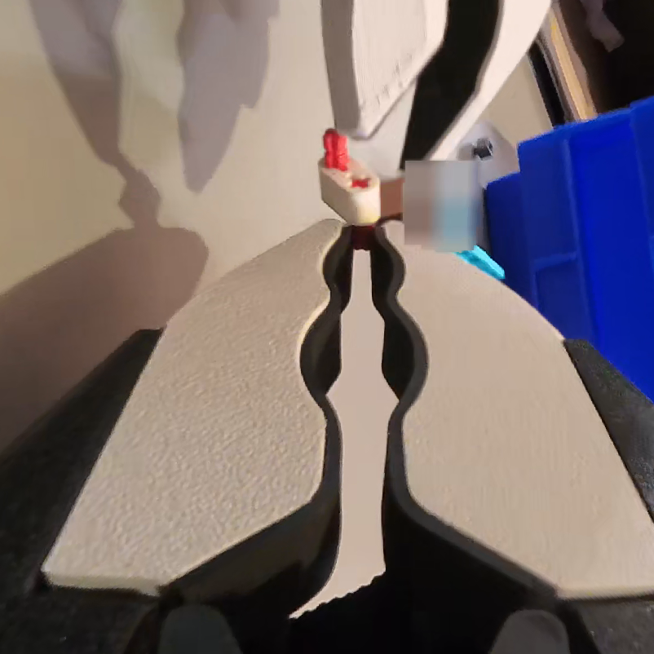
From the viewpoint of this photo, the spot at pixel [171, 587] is 67 mm away.
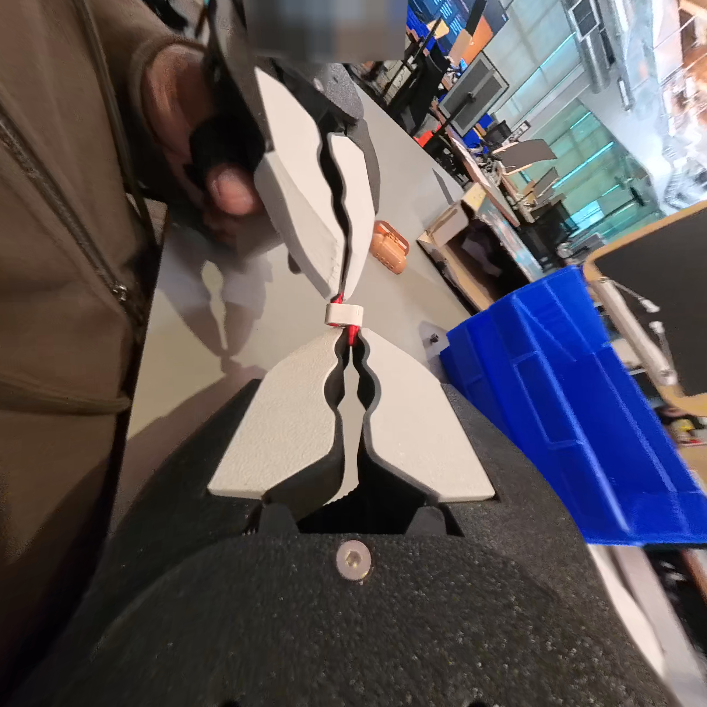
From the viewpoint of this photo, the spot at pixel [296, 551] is 51 mm away.
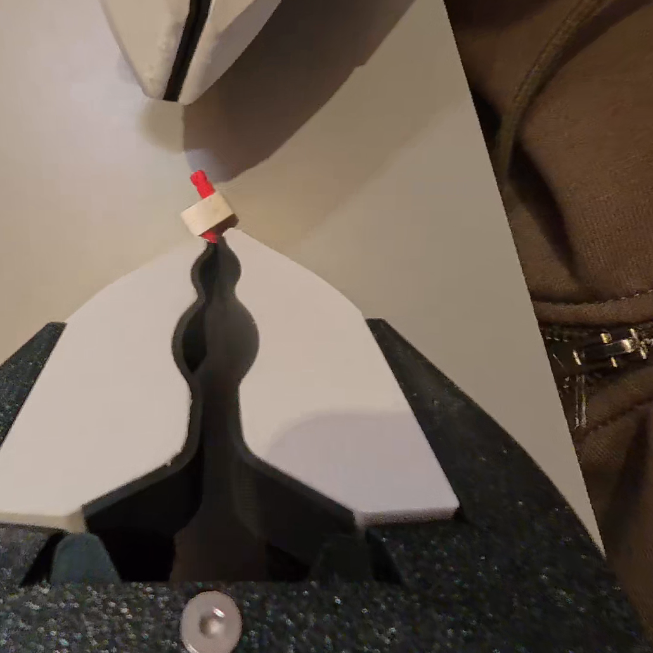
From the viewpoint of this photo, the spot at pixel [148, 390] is 78 mm away.
